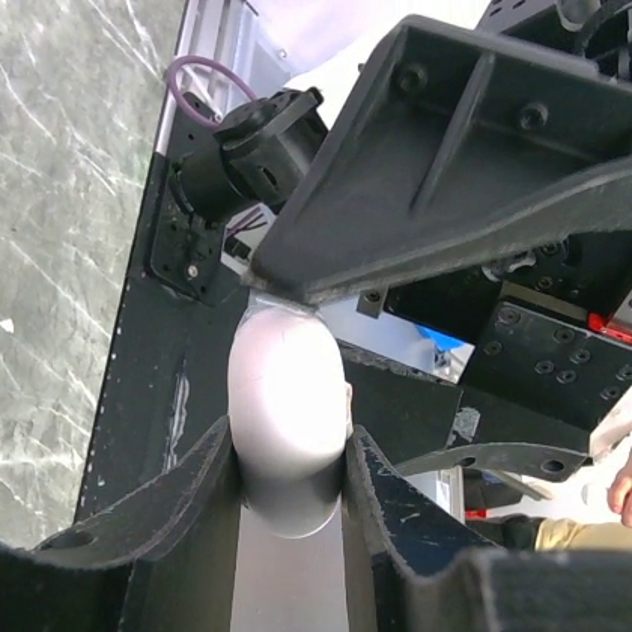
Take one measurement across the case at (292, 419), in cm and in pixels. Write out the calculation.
Actual size ≈ 2.4 cm
Edge pixels: (229, 419), (351, 419)
Apparent size = 351 - 229 = 122 px
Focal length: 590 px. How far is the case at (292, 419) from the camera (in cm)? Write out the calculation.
Distance from the camera = focal length · actual size / apparent size = 590 · 2.4 / 122 = 11.6 cm
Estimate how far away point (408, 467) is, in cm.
18.7
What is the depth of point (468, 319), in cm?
20.9
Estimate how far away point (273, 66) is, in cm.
68.1
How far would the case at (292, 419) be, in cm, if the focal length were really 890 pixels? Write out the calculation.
Distance from the camera = focal length · actual size / apparent size = 890 · 2.4 / 122 = 17.5 cm
